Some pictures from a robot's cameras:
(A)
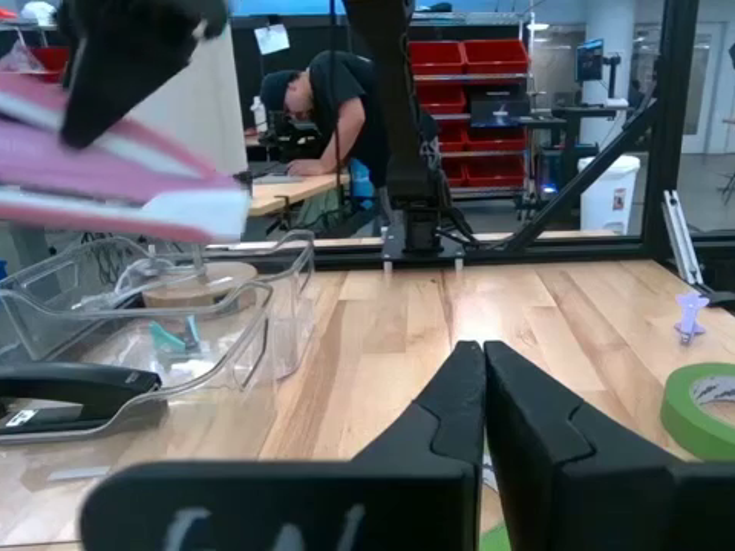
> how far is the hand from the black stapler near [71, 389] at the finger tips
43 cm.
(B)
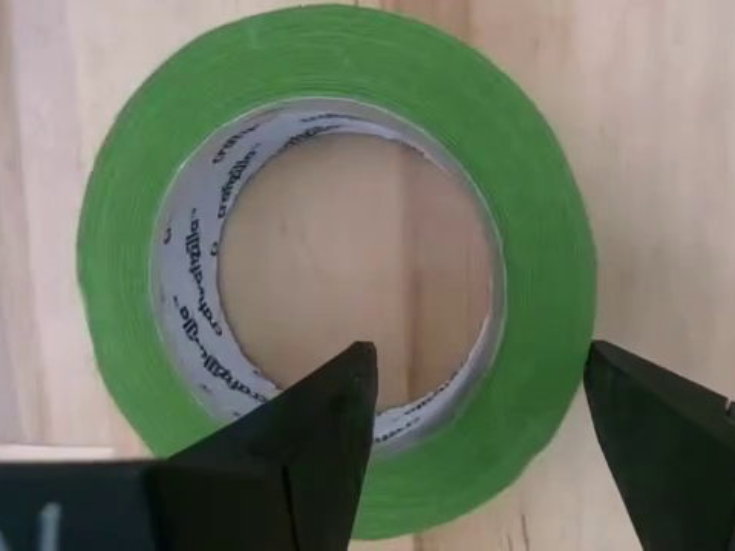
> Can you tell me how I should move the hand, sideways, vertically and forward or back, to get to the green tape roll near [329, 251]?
Left: 4 cm, up: 2 cm, forward: 3 cm.
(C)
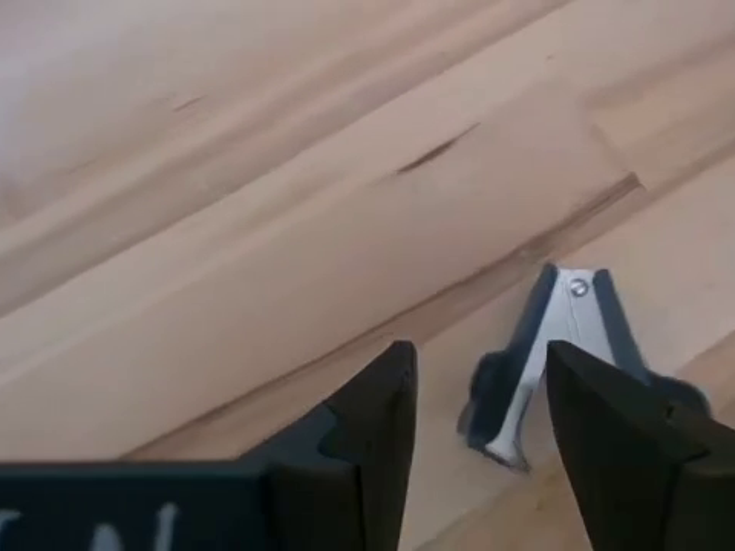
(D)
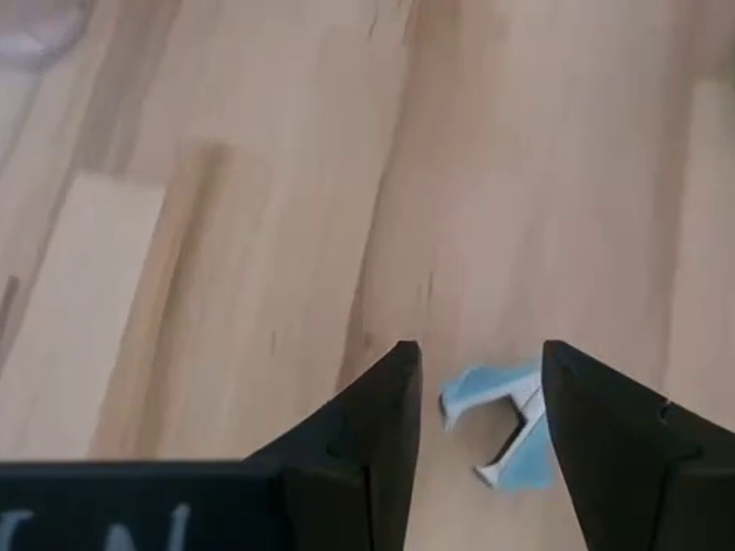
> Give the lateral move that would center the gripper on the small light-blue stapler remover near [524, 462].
Right: 2 cm.
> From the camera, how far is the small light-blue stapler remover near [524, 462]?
18 cm.
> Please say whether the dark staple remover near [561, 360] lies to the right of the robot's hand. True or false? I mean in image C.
True.
